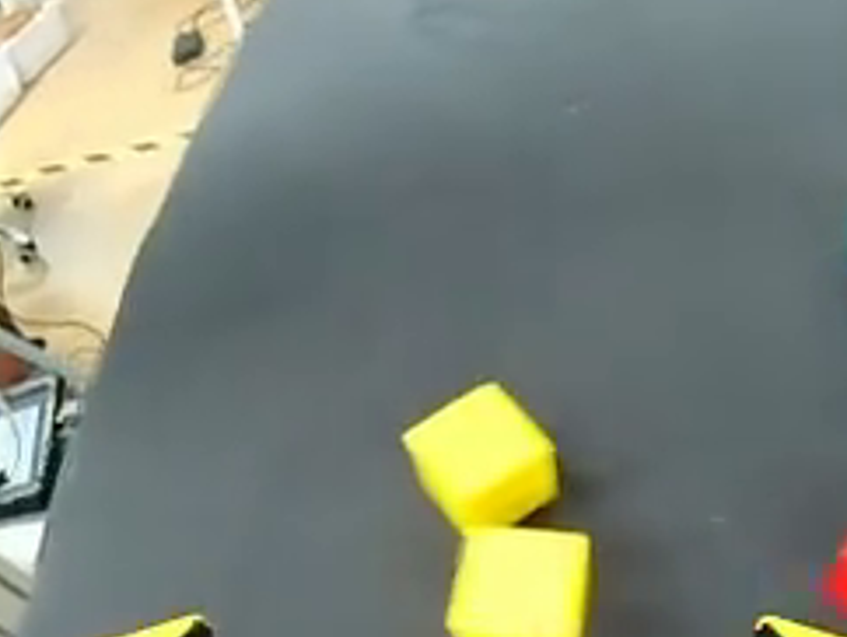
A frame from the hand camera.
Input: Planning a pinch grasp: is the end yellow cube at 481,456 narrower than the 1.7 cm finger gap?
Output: nope
